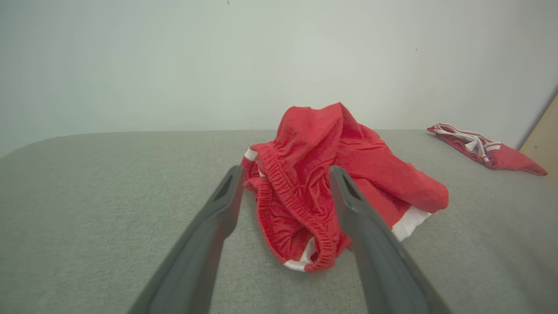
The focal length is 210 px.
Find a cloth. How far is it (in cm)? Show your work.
Pixel: (481, 147)
Endpoints: (482, 163), (492, 138)
Size in the image = √((492 − 482)² + (163 − 138)²) = 27 px
True size ≈ 5.5 cm
Depth = focal length × true size ÷ size in the image = 210 × 5.5 ÷ 27 = 42.8 cm
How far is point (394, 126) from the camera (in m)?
0.78
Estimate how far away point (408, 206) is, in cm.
25.5
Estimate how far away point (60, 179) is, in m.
0.27
